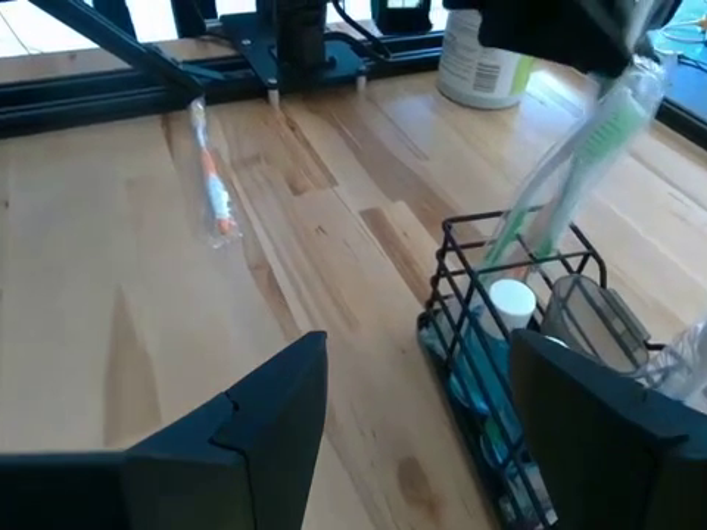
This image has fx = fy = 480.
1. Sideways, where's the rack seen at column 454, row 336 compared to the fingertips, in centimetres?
Right: 3 cm
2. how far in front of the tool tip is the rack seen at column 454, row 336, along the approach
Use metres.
0.14 m
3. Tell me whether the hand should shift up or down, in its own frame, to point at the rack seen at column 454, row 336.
Down
